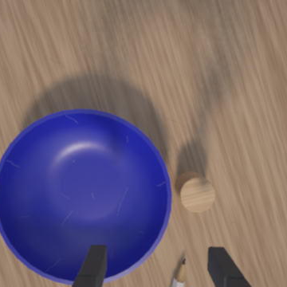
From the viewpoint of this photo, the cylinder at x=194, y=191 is 17.0 cm away.
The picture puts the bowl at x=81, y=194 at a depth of 19.1 cm.
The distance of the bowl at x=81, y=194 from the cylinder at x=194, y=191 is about 9.1 cm.
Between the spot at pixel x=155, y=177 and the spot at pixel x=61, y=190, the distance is 7.8 cm.
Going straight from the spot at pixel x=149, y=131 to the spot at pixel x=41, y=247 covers 12.2 cm.
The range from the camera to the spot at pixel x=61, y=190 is 19.1 cm.
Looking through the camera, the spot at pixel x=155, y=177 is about 17.6 cm away.
